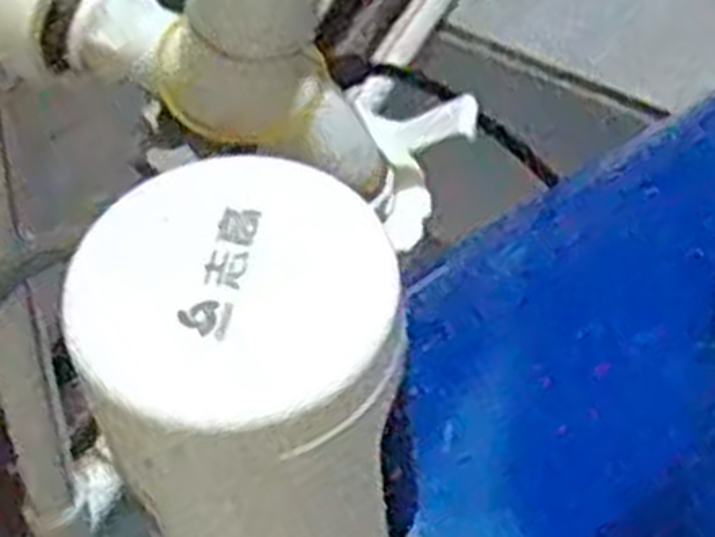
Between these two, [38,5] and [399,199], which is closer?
[38,5]

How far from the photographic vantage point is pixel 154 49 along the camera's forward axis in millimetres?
277

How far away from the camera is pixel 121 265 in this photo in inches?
9.10

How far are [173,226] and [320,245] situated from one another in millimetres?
28

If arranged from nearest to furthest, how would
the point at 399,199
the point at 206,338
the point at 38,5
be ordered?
1. the point at 206,338
2. the point at 38,5
3. the point at 399,199

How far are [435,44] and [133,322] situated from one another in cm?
59.8

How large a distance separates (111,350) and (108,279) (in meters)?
0.01

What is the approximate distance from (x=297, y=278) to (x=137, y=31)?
0.09 metres

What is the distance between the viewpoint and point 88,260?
0.23 meters

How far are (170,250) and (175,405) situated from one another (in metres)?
0.03

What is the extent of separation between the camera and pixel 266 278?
0.23m

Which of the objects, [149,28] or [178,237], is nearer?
[178,237]

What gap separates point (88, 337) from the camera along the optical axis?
22.2 centimetres

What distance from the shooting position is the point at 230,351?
0.719 feet

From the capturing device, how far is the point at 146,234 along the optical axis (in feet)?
0.77

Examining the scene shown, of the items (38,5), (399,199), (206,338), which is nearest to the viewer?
(206,338)

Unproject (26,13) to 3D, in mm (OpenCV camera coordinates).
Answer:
(-72, -55, 274)

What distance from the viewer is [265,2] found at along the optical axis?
0.817 feet

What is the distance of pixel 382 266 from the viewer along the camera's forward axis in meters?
0.23

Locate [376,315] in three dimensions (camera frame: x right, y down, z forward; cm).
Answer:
(0.3, 0.8, 22.5)

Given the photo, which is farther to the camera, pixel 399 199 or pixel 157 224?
pixel 399 199

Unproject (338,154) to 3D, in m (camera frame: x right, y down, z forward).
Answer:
(-0.004, -0.025, 0.281)
